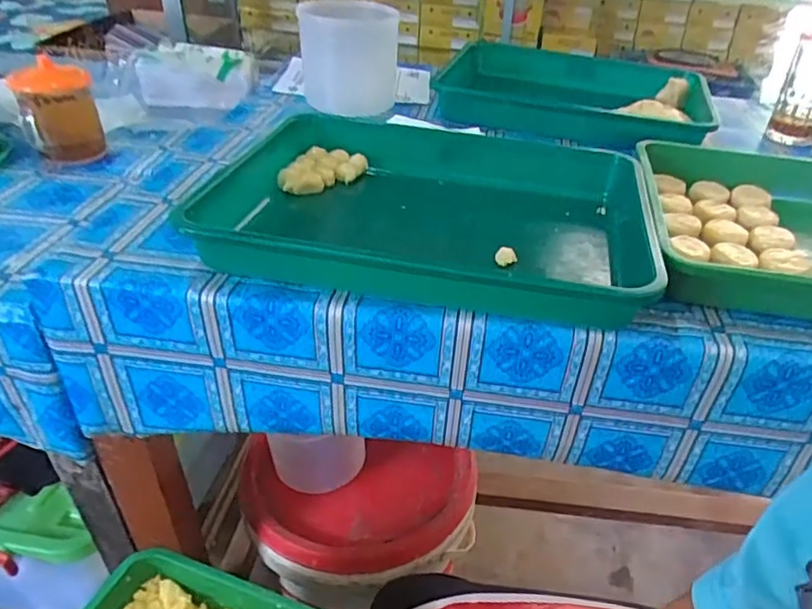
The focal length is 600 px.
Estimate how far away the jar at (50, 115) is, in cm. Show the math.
Edge pixels: (38, 55), (86, 163)
Physical size ~ 13.2 cm
Size in the image = sqrt((86 - 38)**2 + (163 - 55)**2) = 118 px
Distance from the camera = focal length * physical size / size in the image = 600 * 13.2 / 118 = 67.1 cm
